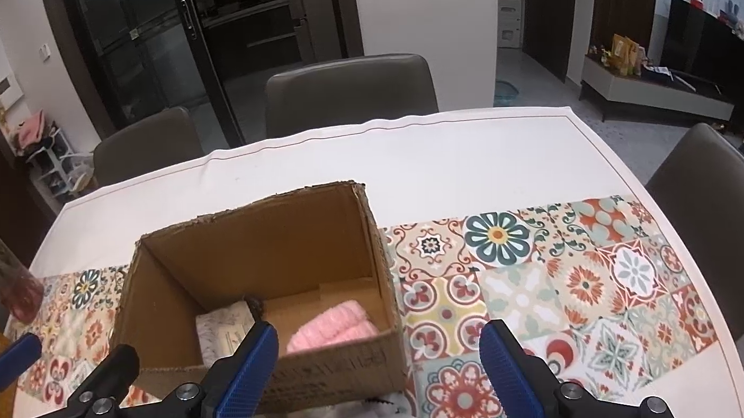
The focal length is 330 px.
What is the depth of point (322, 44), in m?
1.37
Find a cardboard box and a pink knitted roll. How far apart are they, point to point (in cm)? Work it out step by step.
Cardboard box: pixel (307, 251), depth ≈ 33.3 cm
Pink knitted roll: pixel (345, 315), depth ≈ 29.1 cm
Offset in the image plane ≈ 7.2 cm
Depth offset = 33.3 - 29.1 = 4.2 cm
Straight-line distance = √(offset in the image plane² + depth offset²) = √(7.2² + 4.2²) = 8.3 cm
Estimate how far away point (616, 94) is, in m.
1.69
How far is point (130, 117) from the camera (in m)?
1.42
